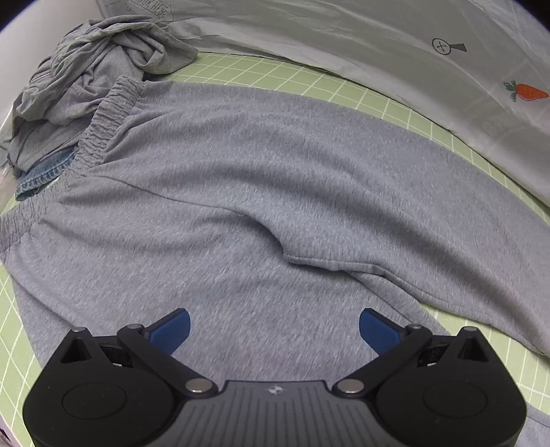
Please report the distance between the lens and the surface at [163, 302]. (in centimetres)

~18.7 cm

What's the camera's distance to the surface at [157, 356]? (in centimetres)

~7.1 cm

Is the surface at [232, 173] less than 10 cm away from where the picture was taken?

No

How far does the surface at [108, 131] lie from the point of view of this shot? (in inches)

~9.3 in

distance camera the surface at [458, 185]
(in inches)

~10.2 in

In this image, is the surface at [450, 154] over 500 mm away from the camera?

No

